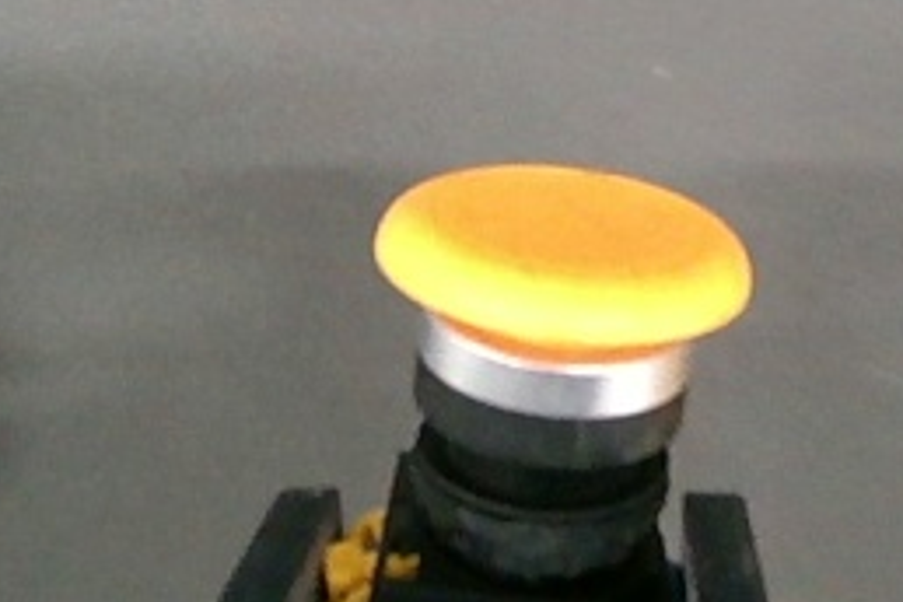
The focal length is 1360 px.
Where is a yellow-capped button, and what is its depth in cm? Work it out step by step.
Location: (554, 260)
Opposite edges: (375, 250), (749, 272)
Size in pixels = sqrt((749 - 375)^2 + (272 - 250)^2) = 375 px
True size: about 4.0 cm
Distance from the camera = focal length * true size / size in pixels = 1360 * 4.0 / 375 = 14.5 cm
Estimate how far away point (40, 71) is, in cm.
21.9
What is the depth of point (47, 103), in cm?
22.0
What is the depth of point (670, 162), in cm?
22.1
